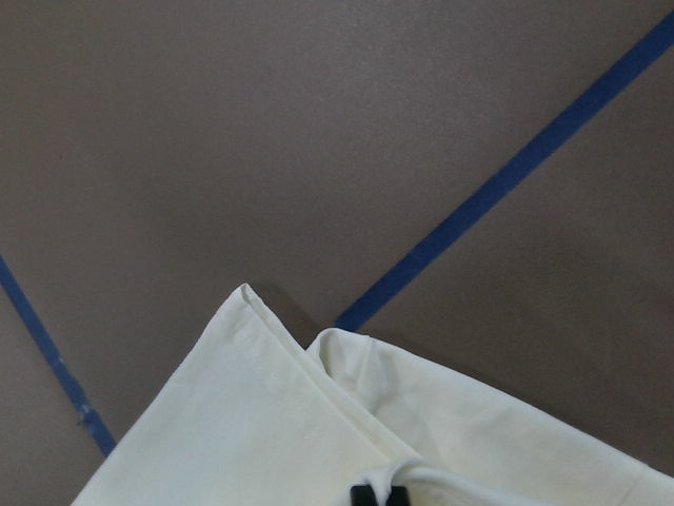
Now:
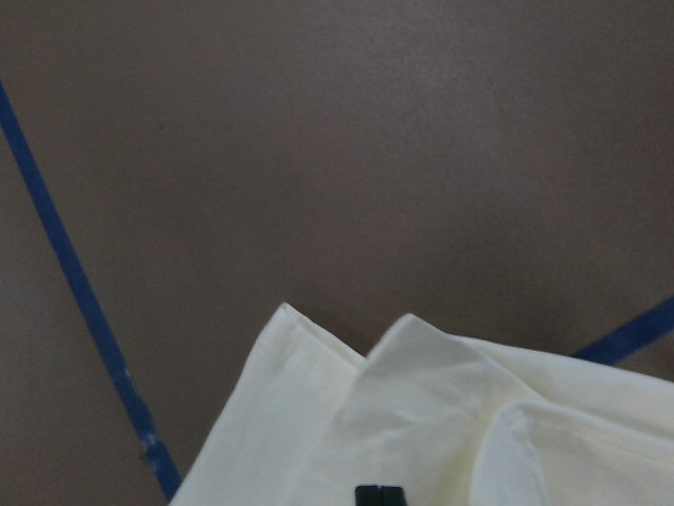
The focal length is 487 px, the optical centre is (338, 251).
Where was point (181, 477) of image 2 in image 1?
[111, 434]
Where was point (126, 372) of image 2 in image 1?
[60, 359]
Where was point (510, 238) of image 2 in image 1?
[328, 191]
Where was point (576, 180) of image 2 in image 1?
[372, 133]
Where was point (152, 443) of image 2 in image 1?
[86, 412]
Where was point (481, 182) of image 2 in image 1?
[302, 150]
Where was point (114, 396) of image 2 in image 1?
[54, 380]
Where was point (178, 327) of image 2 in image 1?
[93, 315]
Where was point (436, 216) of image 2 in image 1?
[272, 184]
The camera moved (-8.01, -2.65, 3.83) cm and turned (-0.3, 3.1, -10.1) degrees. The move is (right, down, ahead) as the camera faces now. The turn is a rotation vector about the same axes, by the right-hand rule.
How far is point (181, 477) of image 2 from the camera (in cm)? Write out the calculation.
Same point in image 1: (111, 434)
Lens distortion: small
Corrected for the turn = (111, 434) rotated by (0.3, -3.1, 10.1) degrees = (49, 390)
Shift in x = 49 - 181 = -132 px
Pixels from centre = 49 - 338 = -289 px
Depth = (focal length * move right - pixels from centre * move ahead) / shift = (487 * (-8.01) - (-289) * 3.83) / (-132) = (-3900.87 - (-1106.87)) / (-132) = -2794 / (-132) = 21.2 cm
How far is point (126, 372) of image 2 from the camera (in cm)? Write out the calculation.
Same point in image 1: (60, 359)
Lens distortion: small
Corrected for the turn = (60, 359) rotated by (0.3, -3.1, 10.1) degrees = (9, 306)
Shift in x = 9 - 126 = -117 px
Pixels from centre = 9 - 338 = -329 px
Depth = (focal length * move right - pixels from centre * move ahead) / shift = (487 * (-8.01) - (-329) * 3.83) / (-117) = (-3900.87 - (-1260.07)) / (-117) = -2640.8 / (-117) = 22.6 cm
